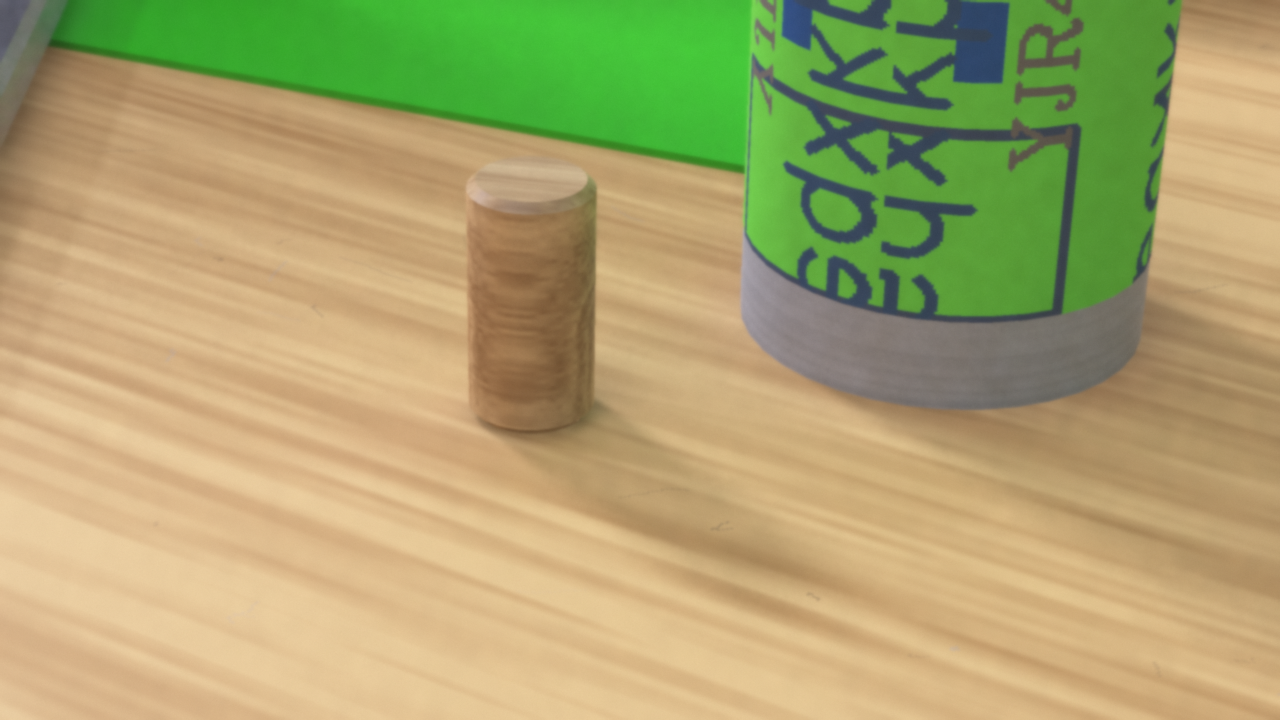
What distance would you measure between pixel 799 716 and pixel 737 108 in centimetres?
19.5

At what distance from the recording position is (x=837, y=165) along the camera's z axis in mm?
394

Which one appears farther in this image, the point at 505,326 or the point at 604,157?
the point at 604,157

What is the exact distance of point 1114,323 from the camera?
1.347 feet

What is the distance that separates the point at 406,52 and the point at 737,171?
0.08 m

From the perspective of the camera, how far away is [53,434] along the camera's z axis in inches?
15.49

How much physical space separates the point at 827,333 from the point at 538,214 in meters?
0.06

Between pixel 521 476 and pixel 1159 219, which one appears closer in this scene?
pixel 521 476

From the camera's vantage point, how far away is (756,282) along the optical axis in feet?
1.38

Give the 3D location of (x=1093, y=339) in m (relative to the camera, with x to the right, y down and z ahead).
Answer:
(0.070, -0.003, 0.408)

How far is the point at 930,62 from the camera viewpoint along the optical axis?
380mm

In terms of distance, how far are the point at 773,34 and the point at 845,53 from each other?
0.02m

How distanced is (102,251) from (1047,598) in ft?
0.59

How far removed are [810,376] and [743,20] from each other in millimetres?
153

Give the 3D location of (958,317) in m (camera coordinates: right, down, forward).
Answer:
(0.048, -0.006, 0.398)

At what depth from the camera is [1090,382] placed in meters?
0.41

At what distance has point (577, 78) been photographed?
51.7cm

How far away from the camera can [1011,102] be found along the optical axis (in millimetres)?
382

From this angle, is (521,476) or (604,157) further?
(604,157)

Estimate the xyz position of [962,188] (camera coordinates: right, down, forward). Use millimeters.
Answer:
(47, -25, 388)

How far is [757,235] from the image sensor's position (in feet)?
1.36
